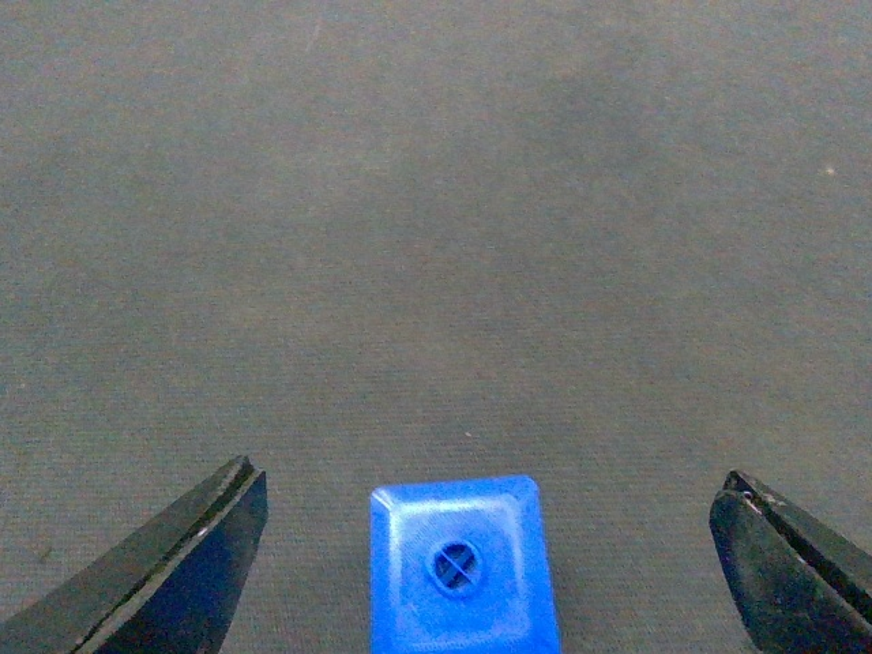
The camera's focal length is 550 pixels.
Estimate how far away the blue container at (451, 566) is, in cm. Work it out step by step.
True span ≈ 4.4 cm
Opposite edges: (370, 568), (546, 564)
Span in pixels = √((546 - 370)² + (568 - 564)²) = 176 px
Depth = focal length · true span / span in pixels = 550 · 4.4 / 176 = 13.8 cm
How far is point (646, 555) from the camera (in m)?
0.196
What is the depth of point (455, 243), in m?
0.279
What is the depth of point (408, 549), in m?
0.134
